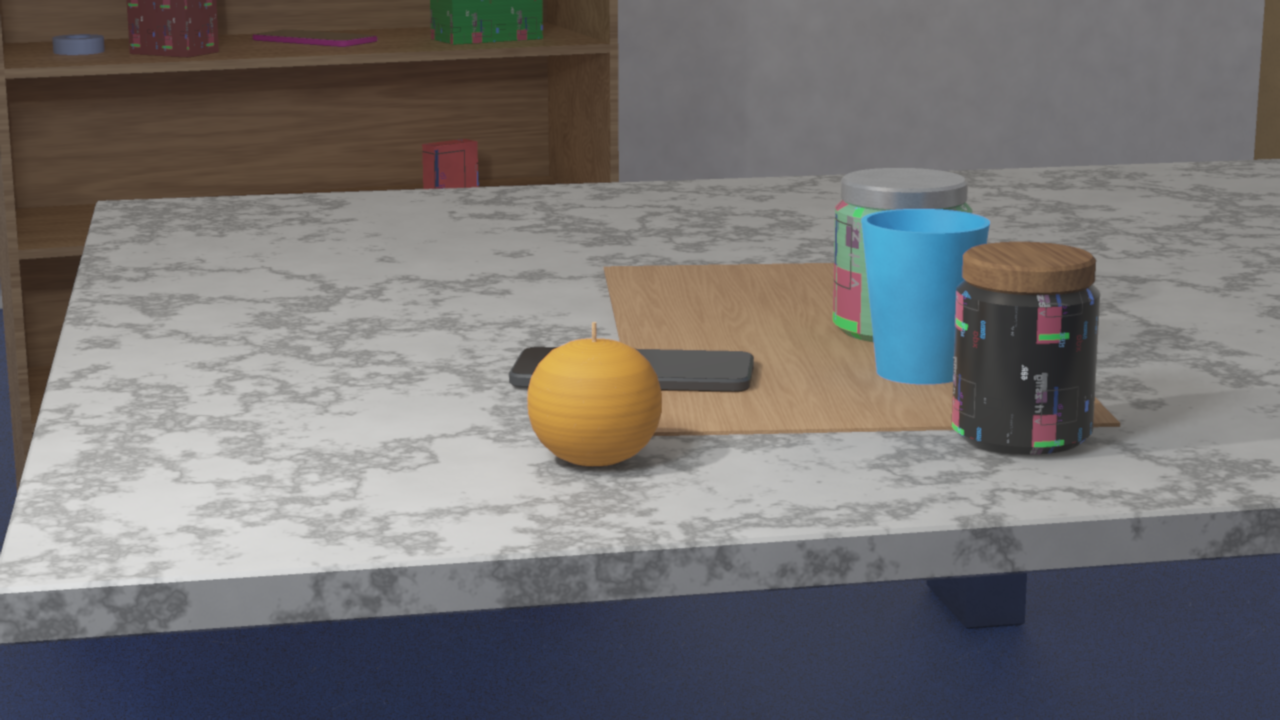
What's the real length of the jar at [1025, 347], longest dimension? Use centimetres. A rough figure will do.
approximately 11cm

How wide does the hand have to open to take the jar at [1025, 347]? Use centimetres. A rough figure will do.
approximately 7cm

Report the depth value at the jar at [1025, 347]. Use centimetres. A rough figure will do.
approximately 114cm

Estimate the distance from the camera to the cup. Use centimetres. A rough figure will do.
approximately 127cm

